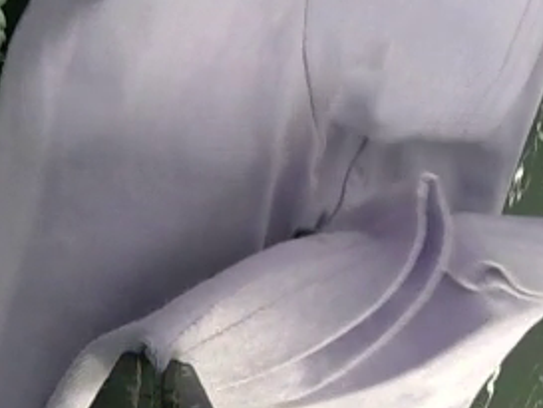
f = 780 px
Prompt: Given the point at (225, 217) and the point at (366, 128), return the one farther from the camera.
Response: point at (366, 128)

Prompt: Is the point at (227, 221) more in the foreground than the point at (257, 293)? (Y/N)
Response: N

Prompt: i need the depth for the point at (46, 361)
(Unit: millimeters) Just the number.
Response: 203

